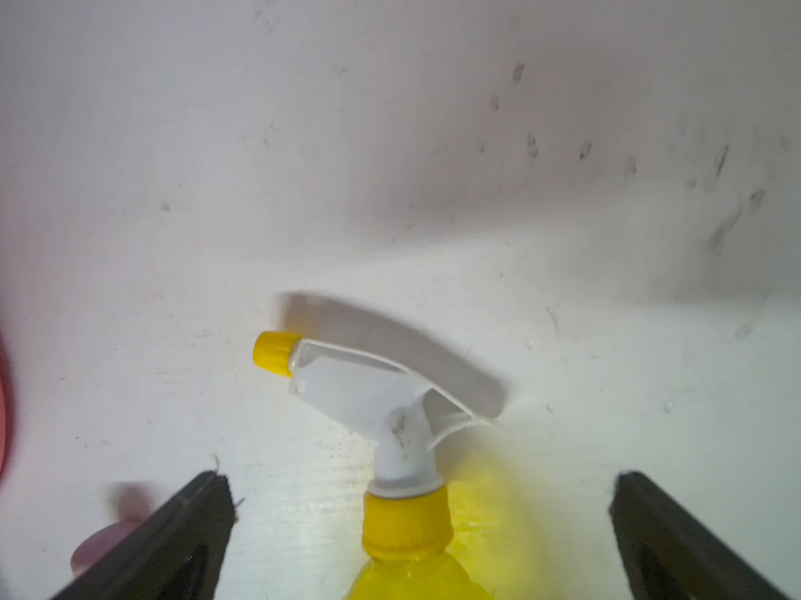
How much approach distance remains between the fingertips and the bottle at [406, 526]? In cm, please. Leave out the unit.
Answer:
1.7
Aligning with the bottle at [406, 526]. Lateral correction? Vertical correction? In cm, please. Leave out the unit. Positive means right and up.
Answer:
-0.6, -4.0
